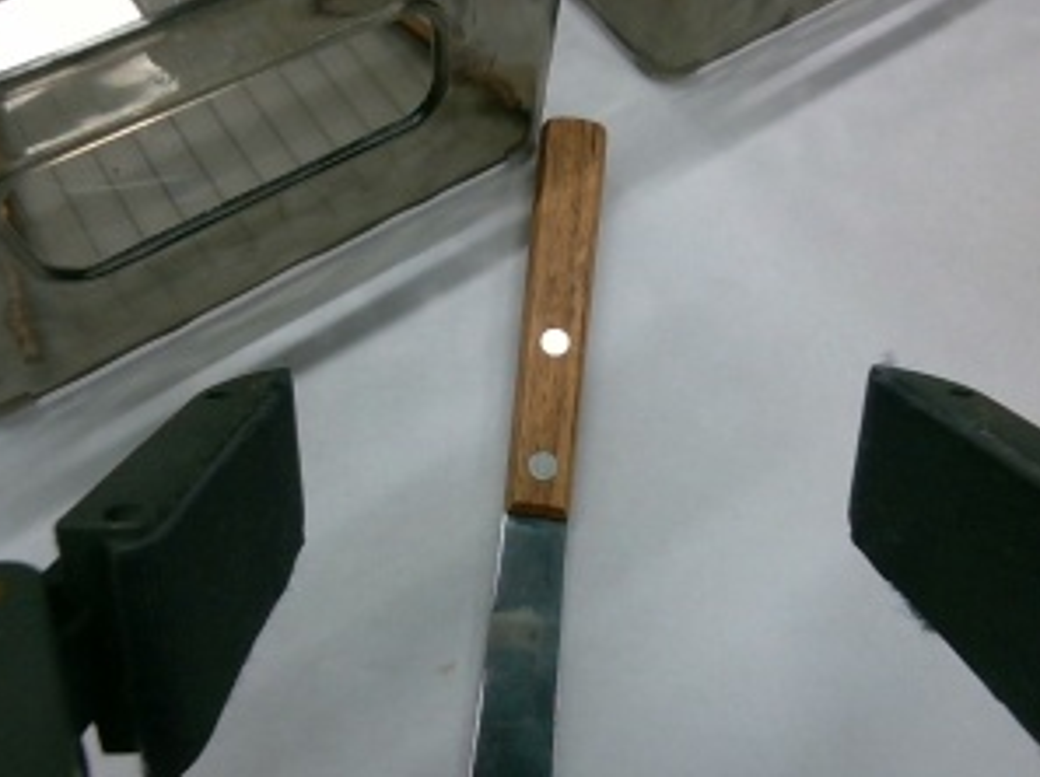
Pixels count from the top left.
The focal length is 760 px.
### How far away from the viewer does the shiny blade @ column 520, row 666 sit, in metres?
0.143 m.

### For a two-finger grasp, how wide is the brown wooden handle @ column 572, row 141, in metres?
0.014 m.

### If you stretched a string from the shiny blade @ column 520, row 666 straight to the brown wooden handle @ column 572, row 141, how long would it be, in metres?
0.118 m.

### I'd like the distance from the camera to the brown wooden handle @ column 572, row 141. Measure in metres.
0.184 m.

